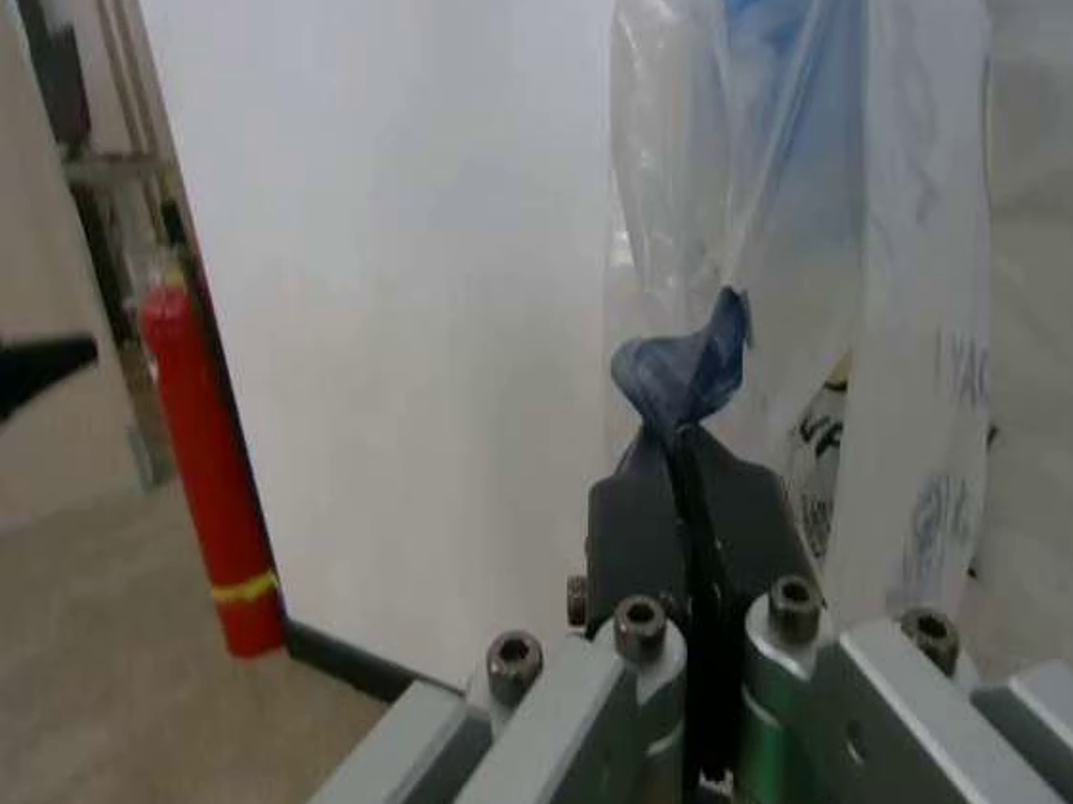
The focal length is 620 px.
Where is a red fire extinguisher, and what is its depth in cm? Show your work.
Location: (235, 550)
Edge pixels: (182, 476), (241, 460)
Span in pixels = sqrt((241 - 182)^2 + (476 - 460)^2) = 61 px
True span ≈ 8.8 cm
Depth = focal length * true span / span in pixels = 620 * 8.8 / 61 = 89.4 cm
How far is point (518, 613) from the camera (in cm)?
65.5
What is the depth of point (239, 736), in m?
0.81
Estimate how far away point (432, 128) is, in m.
0.55
